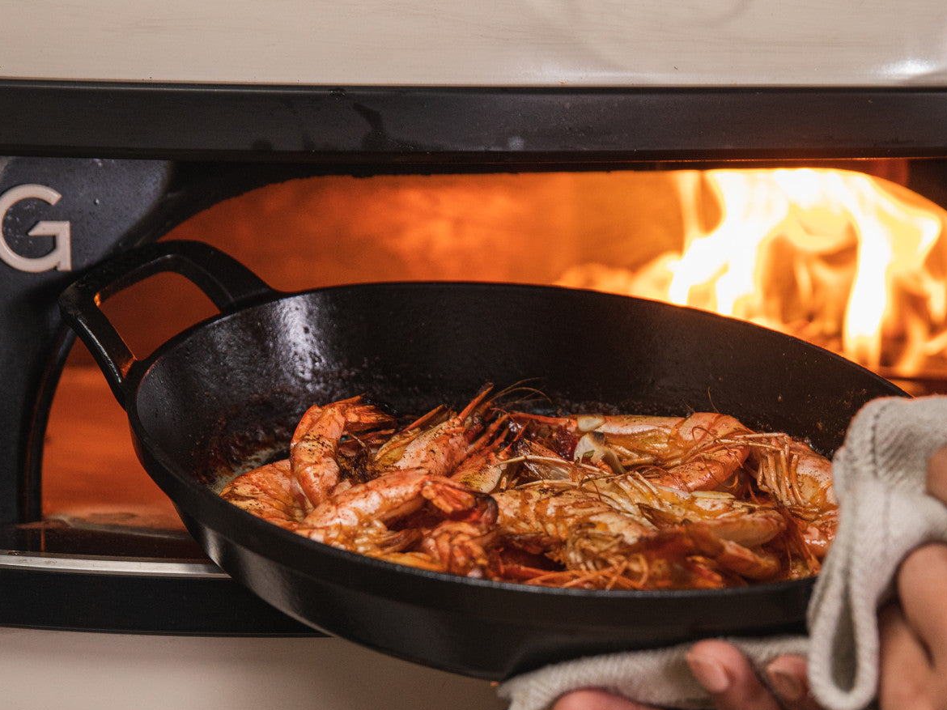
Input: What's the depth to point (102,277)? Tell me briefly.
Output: That's 539 millimeters.
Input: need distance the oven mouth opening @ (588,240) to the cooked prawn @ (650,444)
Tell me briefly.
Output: roughly 170 millimeters
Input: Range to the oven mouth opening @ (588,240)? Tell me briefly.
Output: I'd say 702 millimeters.
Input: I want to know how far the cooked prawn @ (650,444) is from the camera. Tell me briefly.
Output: Maybe 559 millimeters.
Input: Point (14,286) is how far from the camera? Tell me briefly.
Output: Depth: 544 millimeters.
